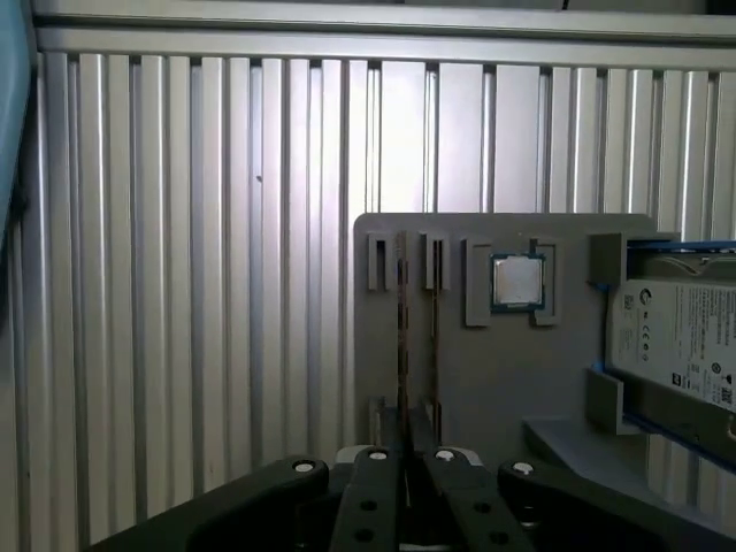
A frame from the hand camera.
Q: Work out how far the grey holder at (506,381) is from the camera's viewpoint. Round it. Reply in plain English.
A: The camera sees the grey holder at (506,381) at a depth of 31 centimetres.
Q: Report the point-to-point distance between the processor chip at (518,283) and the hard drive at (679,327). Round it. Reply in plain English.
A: Straight-line distance, the processor chip at (518,283) to the hard drive at (679,327): 9 centimetres.
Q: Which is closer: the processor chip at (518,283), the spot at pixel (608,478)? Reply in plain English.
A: Between the processor chip at (518,283) and the spot at pixel (608,478), the one closer to the camera is the spot at pixel (608,478).
